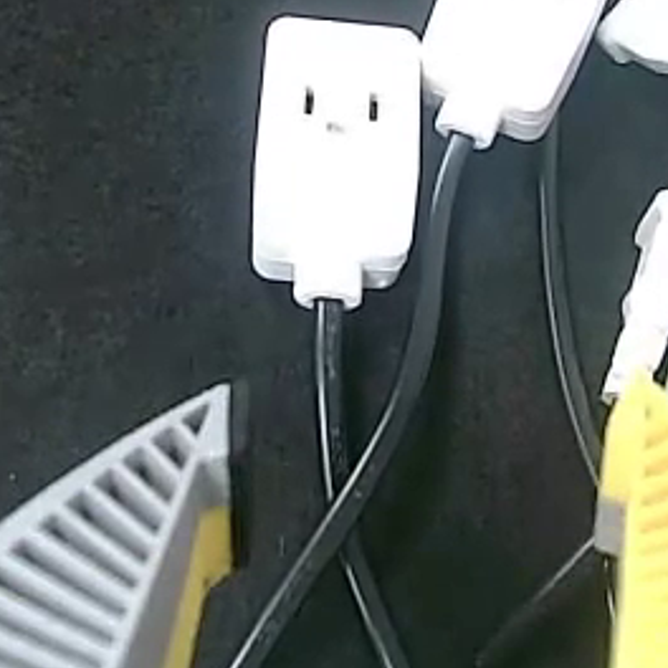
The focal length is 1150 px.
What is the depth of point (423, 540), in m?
0.196
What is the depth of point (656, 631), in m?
0.099
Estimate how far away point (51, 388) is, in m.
0.202
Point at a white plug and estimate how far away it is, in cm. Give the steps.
Pixel: (340, 102)
Edge pixels: (257, 157), (418, 171)
Size in the image = √((418 - 257)² + (171 - 157)²) = 162 px
Physical size ≈ 2.9 cm
Distance = focal length × physical size / size in the image = 1150 × 2.9 / 162 = 20.6 cm
